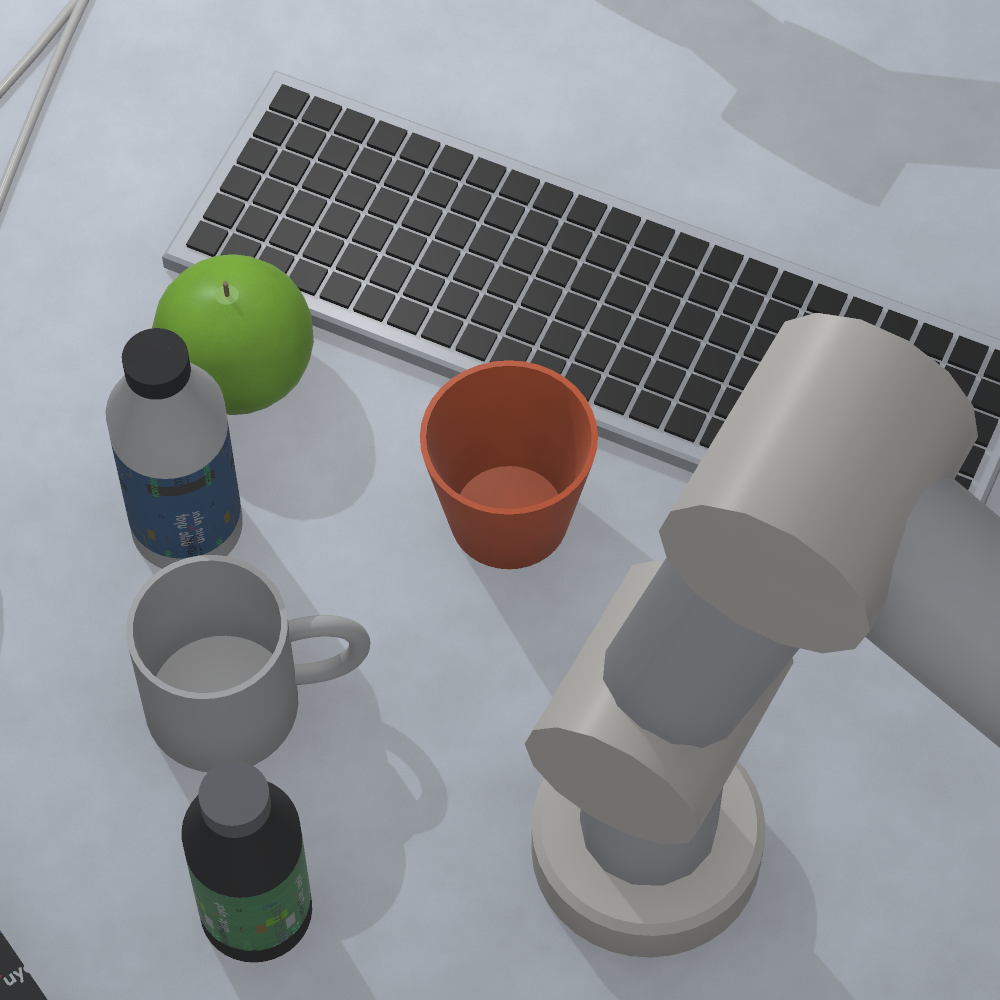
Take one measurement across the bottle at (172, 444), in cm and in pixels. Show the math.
True span ≈ 5.4 cm
Opposite edges: (114, 456), (229, 434)
Span in the image = √((229 − 114)² + (456 − 434)²) = 117 px
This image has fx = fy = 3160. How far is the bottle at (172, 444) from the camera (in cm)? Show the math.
Distance = focal length × true span ÷ span in the image = 3160 × 5.4 ÷ 117 = 145.8 cm
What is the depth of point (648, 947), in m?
1.43
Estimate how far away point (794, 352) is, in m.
1.10
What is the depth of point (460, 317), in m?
1.60
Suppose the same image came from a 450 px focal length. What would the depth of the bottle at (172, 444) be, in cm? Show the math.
Distance = focal length × true span ÷ span in the image = 450 × 5.4 ÷ 117 = 20.8 cm
